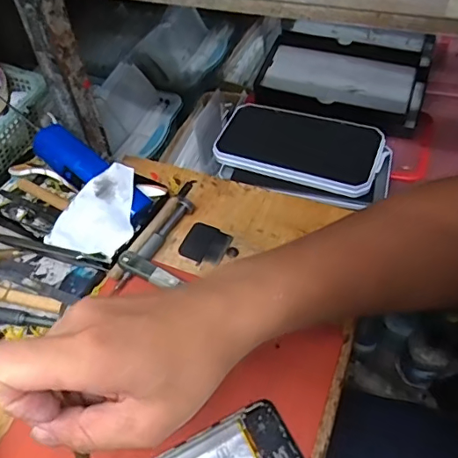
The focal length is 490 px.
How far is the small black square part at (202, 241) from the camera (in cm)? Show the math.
Endpoints: (186, 234), (223, 257)
Physical size ≈ 4.1 cm
Size in pixels = √((223 - 186)² + (257 - 234)²) = 44 px
Distance from the camera = focal length · physical size / size in pixels = 490 · 4.1 / 44 = 45.7 cm
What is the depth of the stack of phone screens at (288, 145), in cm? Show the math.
Endpoints: (221, 131), (380, 167)
Physical size ≈ 18.4 cm
Size in pixels = √((380 - 221)² + (167 - 131)²) = 163 px
Distance from the camera = focal length · physical size / size in pixels = 490 · 18.4 / 163 = 55.3 cm
